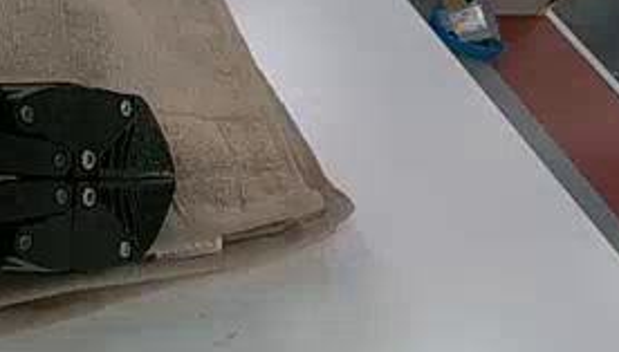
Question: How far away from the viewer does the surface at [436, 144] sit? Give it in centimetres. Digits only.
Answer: 32.3

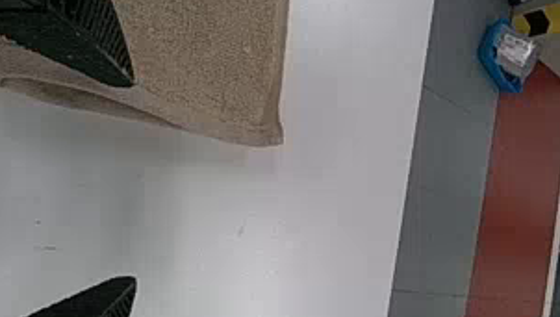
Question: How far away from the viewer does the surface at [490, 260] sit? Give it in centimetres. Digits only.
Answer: 191.9

